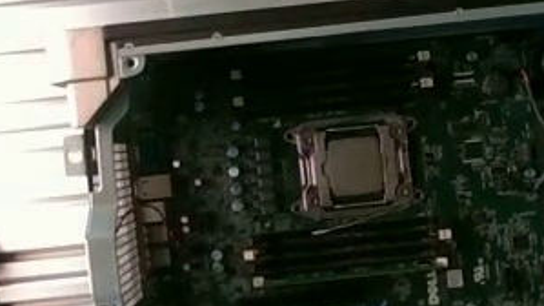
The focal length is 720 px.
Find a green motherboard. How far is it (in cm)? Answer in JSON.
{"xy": [350, 206], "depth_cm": 55.1}
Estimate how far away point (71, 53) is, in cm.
40.5
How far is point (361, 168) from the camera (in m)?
0.549
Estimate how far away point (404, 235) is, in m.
0.552
